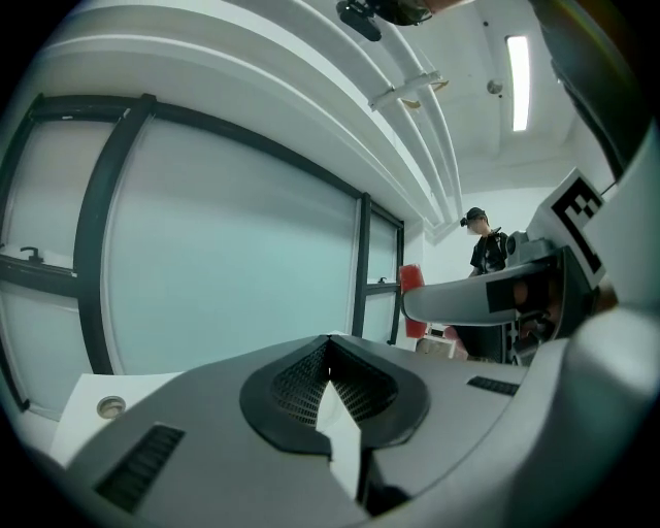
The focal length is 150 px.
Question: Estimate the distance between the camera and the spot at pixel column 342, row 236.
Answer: 1.25 metres

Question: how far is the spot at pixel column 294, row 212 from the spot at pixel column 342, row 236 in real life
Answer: 0.46 metres

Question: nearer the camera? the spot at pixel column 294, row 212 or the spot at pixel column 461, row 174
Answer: the spot at pixel column 294, row 212

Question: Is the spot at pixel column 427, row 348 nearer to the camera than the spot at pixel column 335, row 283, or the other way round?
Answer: the spot at pixel column 335, row 283

